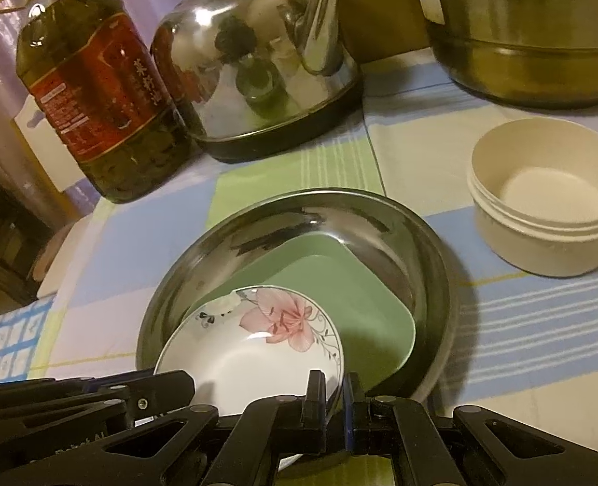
the spot at column 245, row 275 observed depth:
29.1 cm
distance between the spot at column 474, row 443 and the spot at column 245, row 275:
23.8 cm
Euclidean the spot at column 454, row 121–the spot at column 414, row 444:
35.5 cm
camera-to-spot at column 474, row 443 distance:
6.6 cm
viewer distance to the spot at column 414, row 444:
6.7 cm
depth of the spot at column 454, row 121:
35.4 cm
the spot at column 467, row 155 z distance from camera:
31.3 cm
